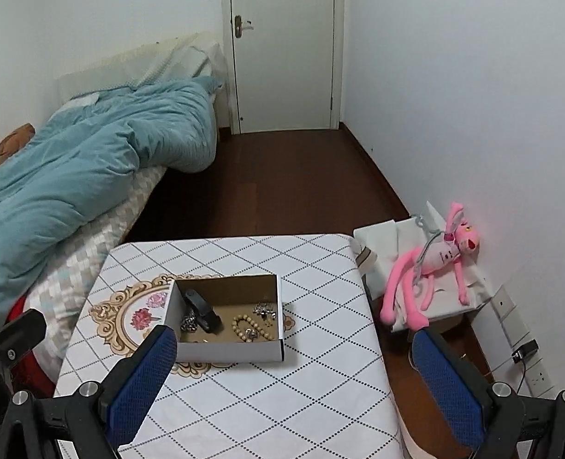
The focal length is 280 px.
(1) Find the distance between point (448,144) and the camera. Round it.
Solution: about 35 in
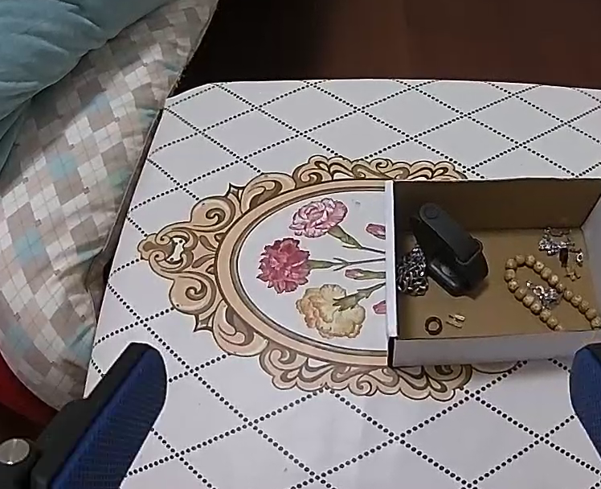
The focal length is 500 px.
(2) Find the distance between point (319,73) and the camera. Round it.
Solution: about 46 in
